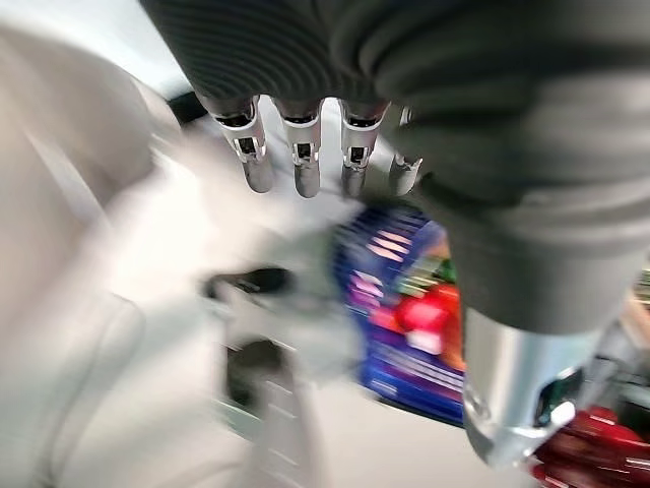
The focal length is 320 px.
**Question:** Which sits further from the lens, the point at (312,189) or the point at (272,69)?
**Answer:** the point at (312,189)

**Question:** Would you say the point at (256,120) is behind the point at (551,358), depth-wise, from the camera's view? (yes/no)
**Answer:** yes

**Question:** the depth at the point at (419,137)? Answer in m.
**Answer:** about 0.061 meters

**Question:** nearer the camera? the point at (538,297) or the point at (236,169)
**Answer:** the point at (538,297)

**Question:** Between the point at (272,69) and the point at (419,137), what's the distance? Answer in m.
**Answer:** about 0.040 meters

